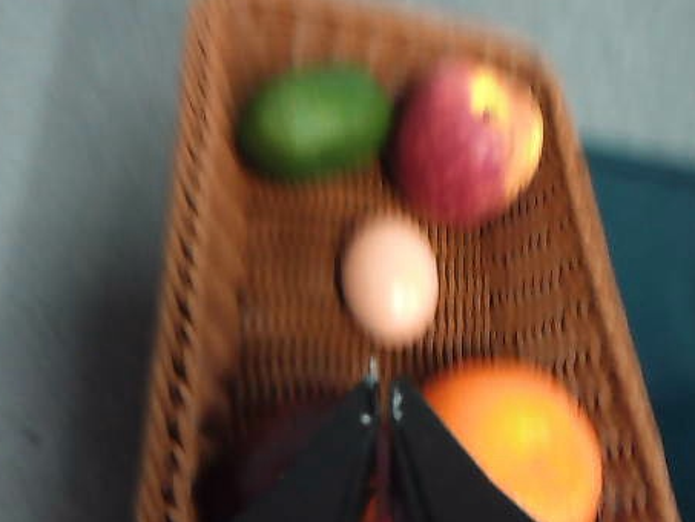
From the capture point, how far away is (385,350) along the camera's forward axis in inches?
12.65

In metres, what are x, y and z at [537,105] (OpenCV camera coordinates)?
(0.101, -0.083, 0.363)

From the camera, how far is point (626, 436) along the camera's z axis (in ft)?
0.94

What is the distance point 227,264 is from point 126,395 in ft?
0.21

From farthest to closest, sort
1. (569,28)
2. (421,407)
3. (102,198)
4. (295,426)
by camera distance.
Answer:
1. (569,28)
2. (102,198)
3. (295,426)
4. (421,407)

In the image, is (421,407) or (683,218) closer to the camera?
(421,407)

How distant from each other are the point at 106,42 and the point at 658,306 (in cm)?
33.9

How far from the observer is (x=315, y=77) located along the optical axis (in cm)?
30.8

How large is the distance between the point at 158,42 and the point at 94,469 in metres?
0.22

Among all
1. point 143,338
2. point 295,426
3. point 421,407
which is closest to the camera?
point 421,407

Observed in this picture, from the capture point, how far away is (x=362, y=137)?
32.4cm

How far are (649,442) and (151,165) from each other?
0.25 meters

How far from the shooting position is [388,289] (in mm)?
300

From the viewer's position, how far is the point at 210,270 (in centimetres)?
26.5

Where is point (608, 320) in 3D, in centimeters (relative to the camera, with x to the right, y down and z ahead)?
(11.5, 2.6, 30.3)

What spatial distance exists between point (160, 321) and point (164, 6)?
0.22 m

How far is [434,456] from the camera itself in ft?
0.32

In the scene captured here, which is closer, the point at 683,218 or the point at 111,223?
the point at 111,223

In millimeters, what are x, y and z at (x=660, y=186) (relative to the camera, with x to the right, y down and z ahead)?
(207, -49, 449)

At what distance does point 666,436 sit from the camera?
363mm

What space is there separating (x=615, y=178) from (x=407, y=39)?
17.8 centimetres

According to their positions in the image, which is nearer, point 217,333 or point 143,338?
point 217,333

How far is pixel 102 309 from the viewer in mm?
302
